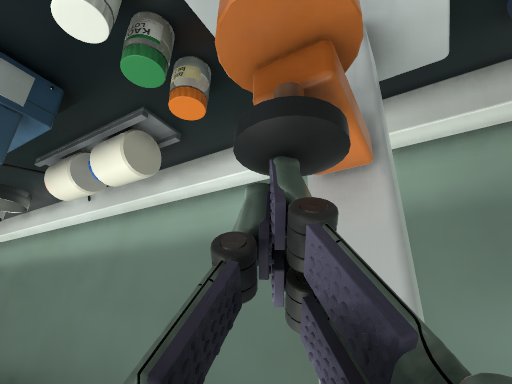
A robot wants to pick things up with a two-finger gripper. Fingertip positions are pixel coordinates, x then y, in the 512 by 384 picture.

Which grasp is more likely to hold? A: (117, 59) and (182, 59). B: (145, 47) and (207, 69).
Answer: A

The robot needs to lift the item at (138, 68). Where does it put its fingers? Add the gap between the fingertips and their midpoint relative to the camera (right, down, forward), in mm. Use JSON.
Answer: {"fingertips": [[115, 42], [177, 66]], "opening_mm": 77, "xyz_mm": [-141, -178, 378]}

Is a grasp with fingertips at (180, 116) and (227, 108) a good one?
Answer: No

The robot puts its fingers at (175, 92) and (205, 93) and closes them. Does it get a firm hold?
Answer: No

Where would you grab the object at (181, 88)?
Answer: [[163, 86], [215, 98]]

